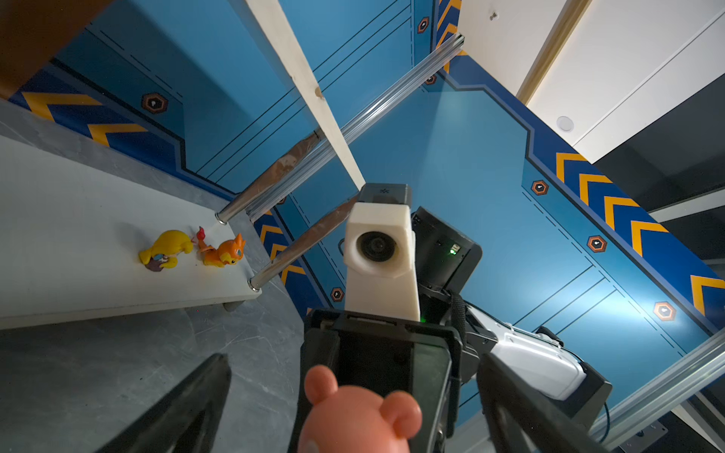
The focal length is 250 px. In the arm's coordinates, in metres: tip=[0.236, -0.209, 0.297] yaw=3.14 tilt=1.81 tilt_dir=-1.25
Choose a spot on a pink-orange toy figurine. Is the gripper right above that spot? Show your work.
Pink-orange toy figurine: at (353, 422)
Where the gripper would land: (318, 394)
Offset right in the image ~ 0.011 m
Offset up in the image ~ -0.008 m
Image right, in the arm's axes = (cos(yaw), sin(yaw)) = (cos(3.14), sin(3.14)) = (-1.000, 0.002)
Image up, in the arm's axes = (-sin(yaw), cos(yaw)) = (-0.002, -1.000)
Move = offset right * image right + offset up * image up = 0.011 * (-1.000, 0.002) + (-0.008) * (-0.002, -1.000) = (-0.011, 0.008) m
New position = tip + move = (0.236, -0.209) + (-0.011, 0.008) = (0.225, -0.201) m
Distance to move = sqrt((-0.011)**2 + 0.008**2) = 0.014 m
Lined up (within 0.02 m)? 0.014 < 0.02, so yes
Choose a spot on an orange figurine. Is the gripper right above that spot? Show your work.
Orange figurine: at (225, 255)
Where the gripper would land: (318, 394)
Offset right in the image ~ -0.107 m
Offset up in the image ~ 0.316 m
Image right, in the arm's axes = (cos(yaw), sin(yaw)) = (cos(3.14), sin(3.14)) = (-1.000, 0.002)
Image up, in the arm's axes = (-sin(yaw), cos(yaw)) = (-0.002, -1.000)
Move = offset right * image right + offset up * image up = -0.107 * (-1.000, 0.002) + 0.316 * (-0.002, -1.000) = (0.106, -0.316) m
New position = tip + move = (0.236, -0.209) + (0.106, -0.316) = (0.342, -0.525) m
Distance to move = sqrt(0.106**2 + (-0.316)**2) = 0.333 m
Lined up (within 0.02 m)? 0.333 >= 0.02, so no
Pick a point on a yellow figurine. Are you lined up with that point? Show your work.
Yellow figurine: at (175, 242)
Where the gripper would land: (318, 394)
Offset right in the image ~ -0.142 m
Offset up in the image ~ 0.225 m
Image right, in the arm's axes = (cos(yaw), sin(yaw)) = (cos(3.14), sin(3.14)) = (-1.000, 0.002)
Image up, in the arm's axes = (-sin(yaw), cos(yaw)) = (-0.002, -1.000)
Move = offset right * image right + offset up * image up = -0.142 * (-1.000, 0.002) + 0.225 * (-0.002, -1.000) = (0.142, -0.225) m
New position = tip + move = (0.236, -0.209) + (0.142, -0.225) = (0.378, -0.434) m
Distance to move = sqrt(0.142**2 + (-0.225)**2) = 0.266 m
Lined up (within 0.02 m)? 0.266 >= 0.02, so no
